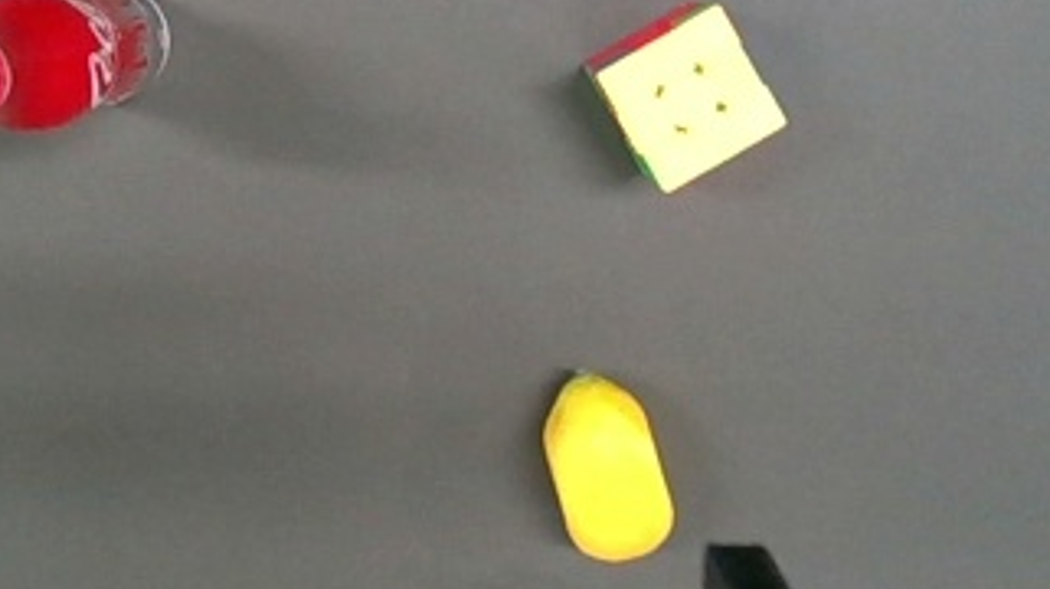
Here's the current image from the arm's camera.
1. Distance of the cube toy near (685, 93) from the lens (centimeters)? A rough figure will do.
50
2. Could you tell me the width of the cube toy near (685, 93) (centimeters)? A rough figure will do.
6
